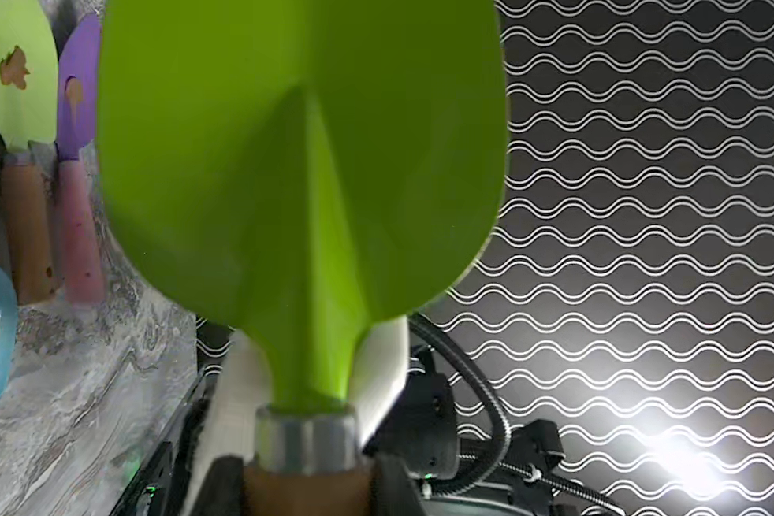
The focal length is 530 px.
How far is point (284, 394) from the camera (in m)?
0.085
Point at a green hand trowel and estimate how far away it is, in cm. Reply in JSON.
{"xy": [301, 56], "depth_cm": 9.0}
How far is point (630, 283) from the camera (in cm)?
78.8
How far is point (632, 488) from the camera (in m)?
0.801
